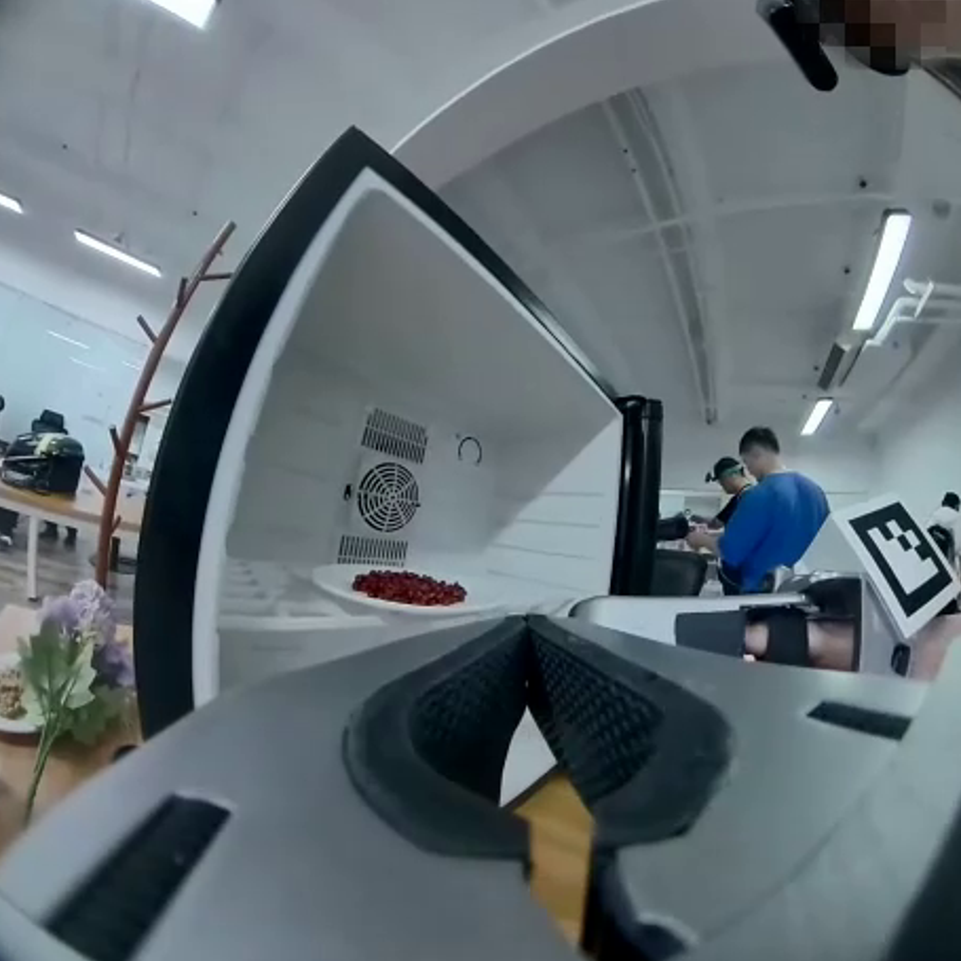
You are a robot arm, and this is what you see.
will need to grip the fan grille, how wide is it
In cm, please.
7.3

